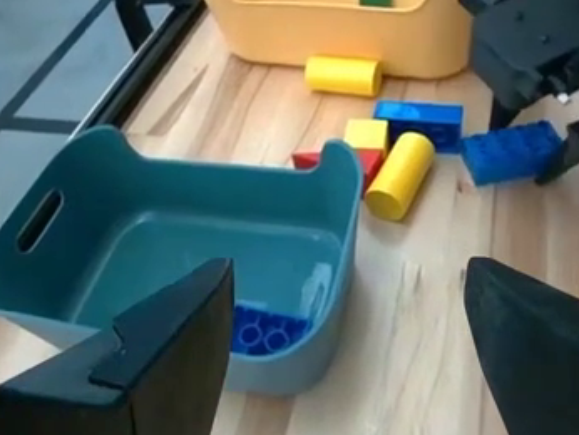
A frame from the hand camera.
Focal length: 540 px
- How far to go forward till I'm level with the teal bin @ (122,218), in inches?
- 10.9 inches forward.
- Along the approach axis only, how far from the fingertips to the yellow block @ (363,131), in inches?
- About 11.6 inches along the axis.
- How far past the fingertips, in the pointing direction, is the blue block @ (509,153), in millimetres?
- Approximately 261 millimetres.
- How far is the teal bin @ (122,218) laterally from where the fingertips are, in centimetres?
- Should be 14.7 centimetres left.
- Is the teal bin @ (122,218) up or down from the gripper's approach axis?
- Move down.
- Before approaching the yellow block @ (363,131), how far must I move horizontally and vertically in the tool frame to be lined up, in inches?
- You'd move 1.3 inches right and 1.6 inches down.
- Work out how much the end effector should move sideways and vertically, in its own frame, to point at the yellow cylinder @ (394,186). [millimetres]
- It's 49 millimetres right and 68 millimetres down.
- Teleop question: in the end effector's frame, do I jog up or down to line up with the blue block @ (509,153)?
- The gripper should go down.
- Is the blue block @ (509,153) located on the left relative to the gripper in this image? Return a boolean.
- False
